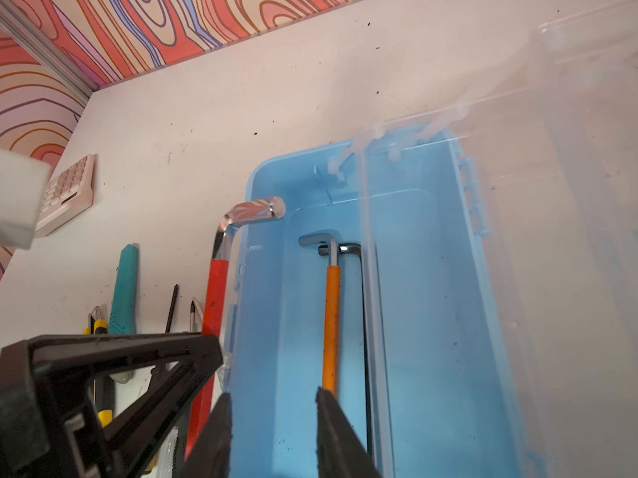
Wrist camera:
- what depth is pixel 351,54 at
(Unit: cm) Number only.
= 38.3
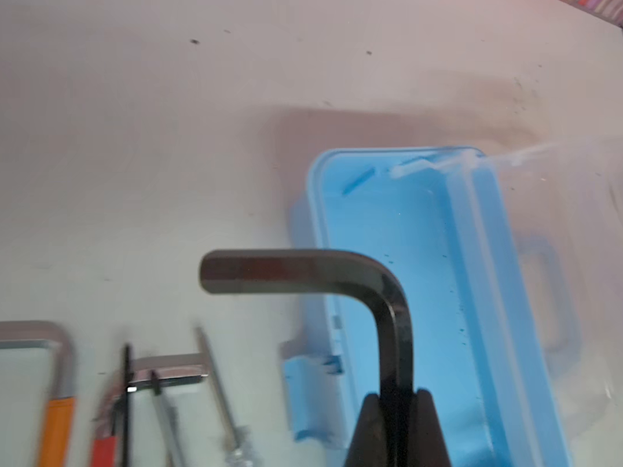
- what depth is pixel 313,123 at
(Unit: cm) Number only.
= 31.8
